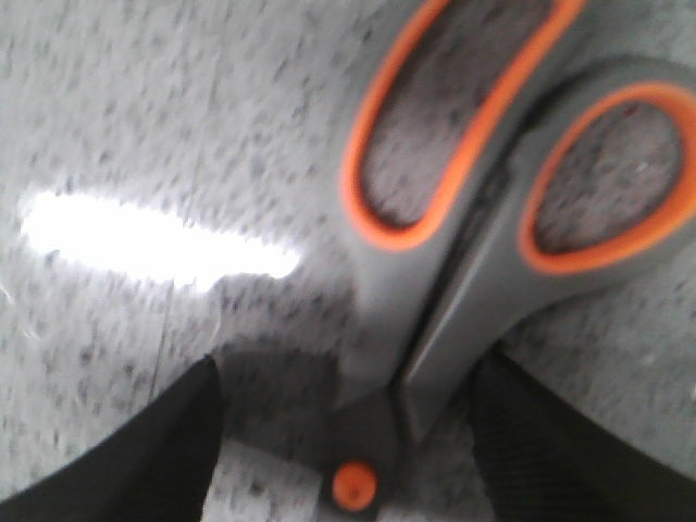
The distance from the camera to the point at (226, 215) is 11.3 centimeters.
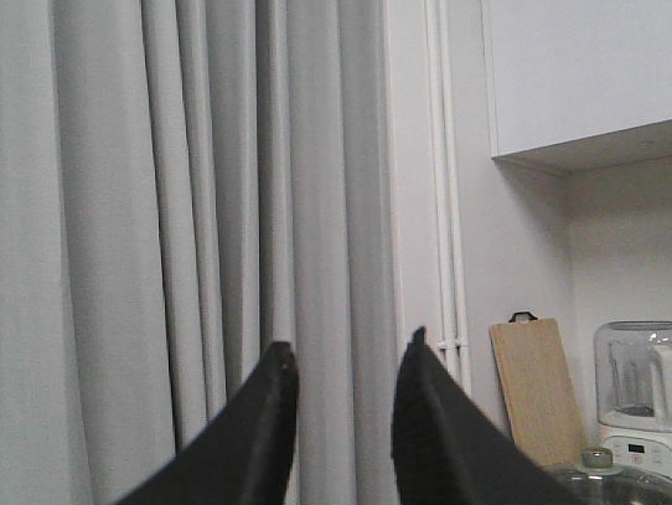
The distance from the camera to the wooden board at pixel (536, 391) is 129.4 centimeters.
